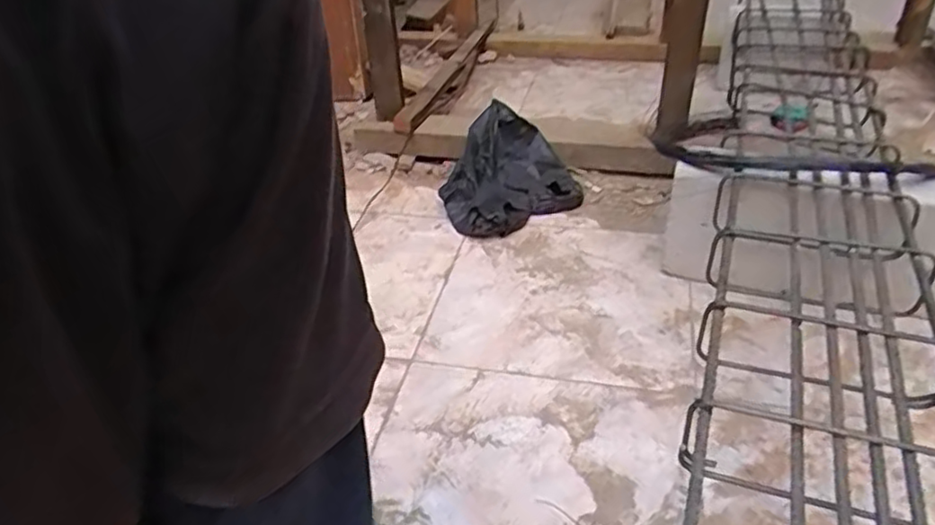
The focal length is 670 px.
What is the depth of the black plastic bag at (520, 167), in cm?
132.9
